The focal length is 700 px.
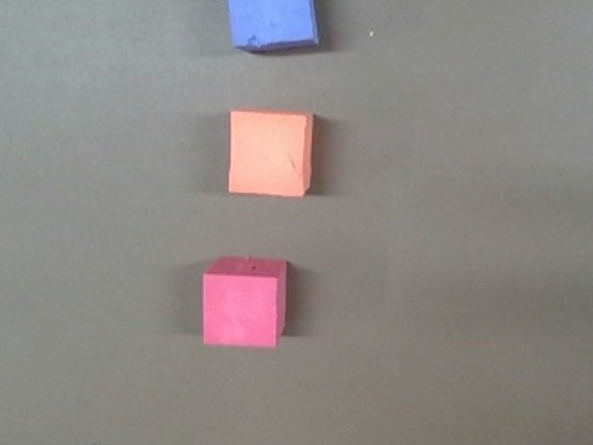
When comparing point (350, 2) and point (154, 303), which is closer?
point (350, 2)

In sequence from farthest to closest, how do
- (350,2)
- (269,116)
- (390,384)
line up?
(390,384)
(350,2)
(269,116)

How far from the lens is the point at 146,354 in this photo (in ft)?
2.124

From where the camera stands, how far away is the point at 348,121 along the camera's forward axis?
592mm

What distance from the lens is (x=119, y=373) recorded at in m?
0.654

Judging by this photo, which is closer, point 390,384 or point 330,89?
point 330,89

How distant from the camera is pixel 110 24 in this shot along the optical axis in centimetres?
59.9

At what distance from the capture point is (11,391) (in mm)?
667

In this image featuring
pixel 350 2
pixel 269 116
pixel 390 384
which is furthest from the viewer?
pixel 390 384

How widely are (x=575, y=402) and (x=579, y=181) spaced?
0.204 metres

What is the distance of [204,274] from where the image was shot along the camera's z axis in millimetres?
571

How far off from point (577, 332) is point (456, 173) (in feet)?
0.594

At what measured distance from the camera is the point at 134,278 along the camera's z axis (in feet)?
2.087

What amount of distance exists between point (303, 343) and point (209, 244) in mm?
122

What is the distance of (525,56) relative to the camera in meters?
0.567

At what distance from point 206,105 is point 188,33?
6.1cm

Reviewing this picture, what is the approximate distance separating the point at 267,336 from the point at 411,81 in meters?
0.242

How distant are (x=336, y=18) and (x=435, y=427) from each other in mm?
374

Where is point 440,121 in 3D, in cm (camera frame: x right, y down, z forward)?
(12.3, -8.6, 58.4)

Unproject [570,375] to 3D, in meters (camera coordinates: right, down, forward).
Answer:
(0.248, 0.139, 0.610)

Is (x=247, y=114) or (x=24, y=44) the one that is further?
(x=24, y=44)

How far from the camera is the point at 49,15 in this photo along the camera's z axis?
23.73 inches

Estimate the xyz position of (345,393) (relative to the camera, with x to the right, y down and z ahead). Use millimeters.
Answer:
(45, 156, 635)
